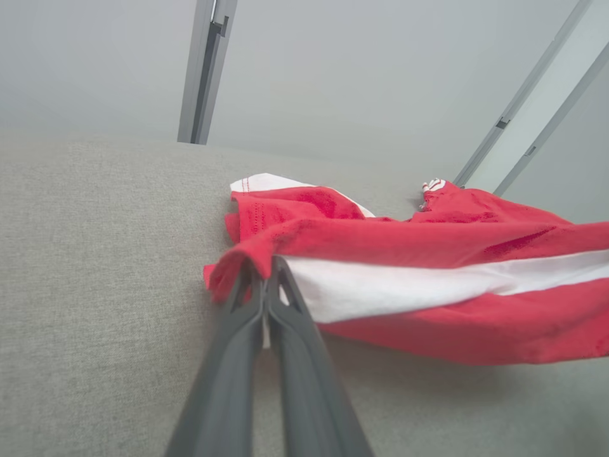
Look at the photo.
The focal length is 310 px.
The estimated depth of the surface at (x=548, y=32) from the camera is 90.9 centimetres.
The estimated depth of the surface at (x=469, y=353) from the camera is 16.9 centimetres.
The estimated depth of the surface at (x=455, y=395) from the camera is 22.7 centimetres.
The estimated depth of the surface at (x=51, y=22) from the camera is 40.9 centimetres.
